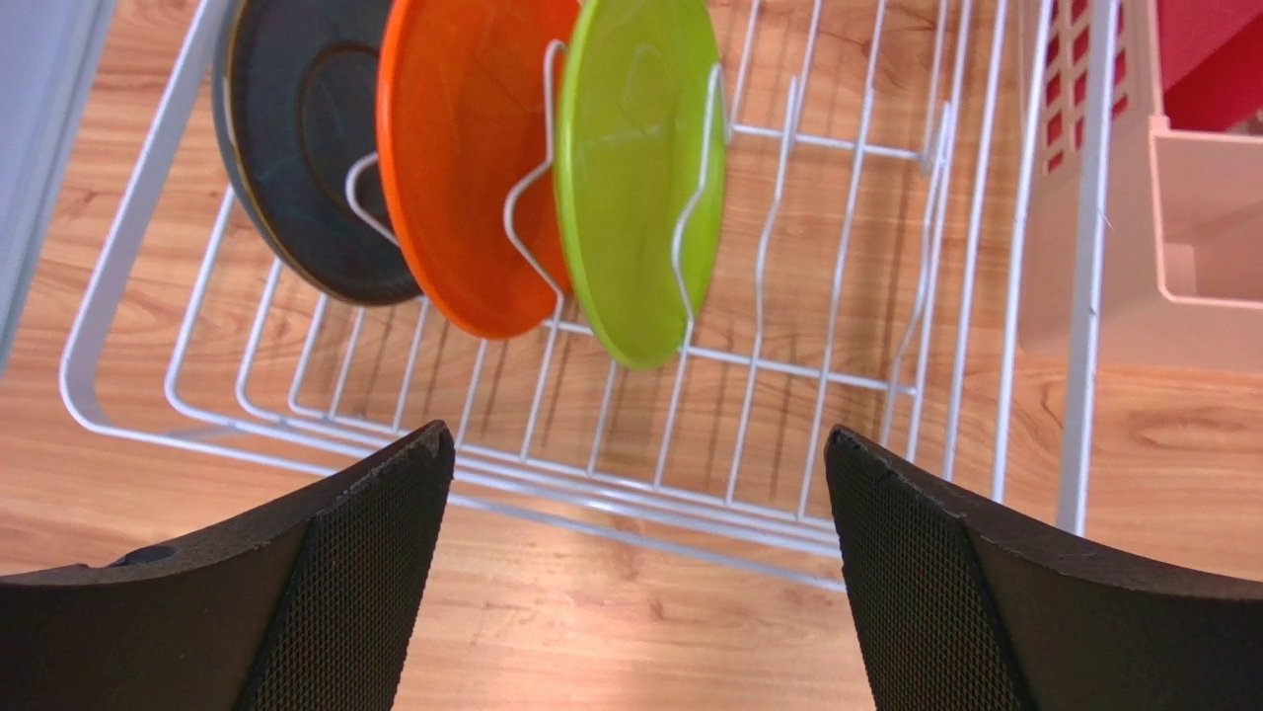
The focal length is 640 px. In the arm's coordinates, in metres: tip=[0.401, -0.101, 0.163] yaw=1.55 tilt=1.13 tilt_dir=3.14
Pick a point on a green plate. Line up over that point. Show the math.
Green plate: pixel (642, 52)
Going straight down, the gripper lands at: (652, 484)
Offset right in the picture ≈ -0.001 m
Offset up in the picture ≈ 0.135 m
Picture right, in the arm's axes = (cos(yaw), sin(yaw)) = (cos(1.55), sin(1.55)) = (0.021, 1.000)
Picture up, in the arm's axes = (-sin(yaw), cos(yaw)) = (-1.000, 0.021)
Move = offset right × picture right + offset up × picture up = -0.001 × (0.021, 1.000) + 0.135 × (-1.000, 0.021) = (-0.135, 0.002) m
New position = tip + move = (0.401, -0.101) + (-0.135, 0.002) = (0.266, -0.099) m
Length of the move = √((-0.135)² + 0.002²) = 0.135 m
Lined up before moving (within 0.02 m)? 0.135 ≥ 0.02, so no
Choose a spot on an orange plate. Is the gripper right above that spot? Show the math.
Orange plate: pixel (462, 45)
Going straight down, the gripper lands at: (652, 484)
Offset right in the picture ≈ -0.056 m
Offset up in the picture ≈ 0.125 m
Picture right, in the arm's axes = (cos(yaw), sin(yaw)) = (cos(1.55), sin(1.55)) = (0.021, 1.000)
Picture up, in the arm's axes = (-sin(yaw), cos(yaw)) = (-1.000, 0.021)
Move = offset right × picture right + offset up × picture up = -0.056 × (0.021, 1.000) + 0.125 × (-1.000, 0.021) = (-0.126, -0.053) m
New position = tip + move = (0.401, -0.101) + (-0.126, -0.053) = (0.275, -0.154) m
Length of the move = √((-0.126)² + (-0.053)²) = 0.137 m
Lined up (within 0.02 m)? 0.137 ≥ 0.02, so no
